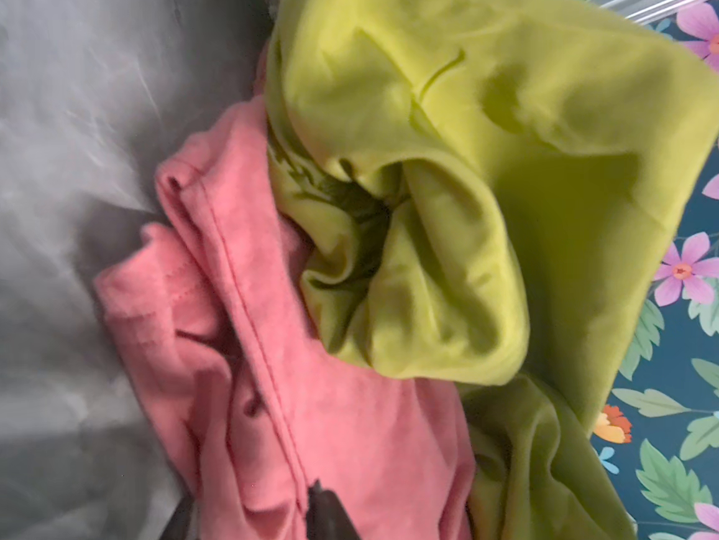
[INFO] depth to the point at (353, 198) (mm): 122
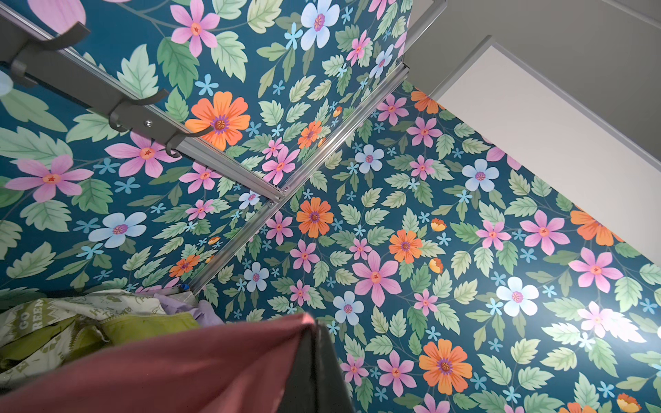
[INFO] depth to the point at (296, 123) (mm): 556
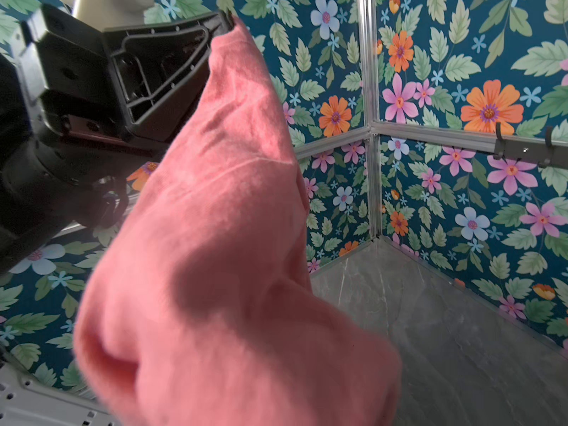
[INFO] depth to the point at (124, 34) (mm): 157
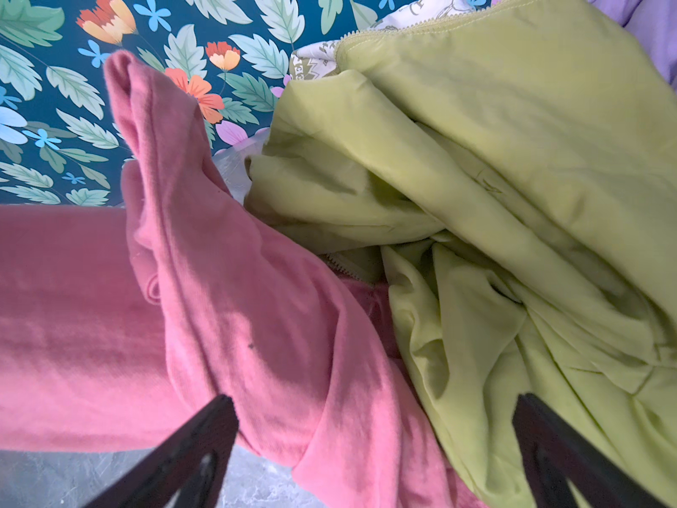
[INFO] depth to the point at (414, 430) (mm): 147
